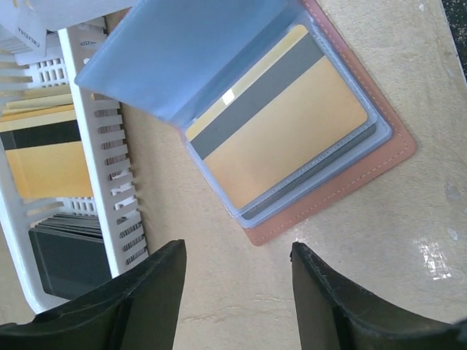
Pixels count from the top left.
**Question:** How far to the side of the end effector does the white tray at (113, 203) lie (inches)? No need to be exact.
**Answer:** left 3

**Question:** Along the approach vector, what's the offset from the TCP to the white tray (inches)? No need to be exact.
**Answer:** 2

